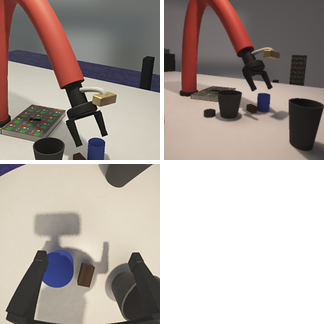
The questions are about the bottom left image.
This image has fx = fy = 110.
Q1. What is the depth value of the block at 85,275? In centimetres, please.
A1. 17.6

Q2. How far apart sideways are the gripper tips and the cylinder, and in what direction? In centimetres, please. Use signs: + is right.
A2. -3.8

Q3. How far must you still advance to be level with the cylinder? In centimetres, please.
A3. 1.0

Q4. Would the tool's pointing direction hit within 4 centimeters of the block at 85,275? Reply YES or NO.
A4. NO.

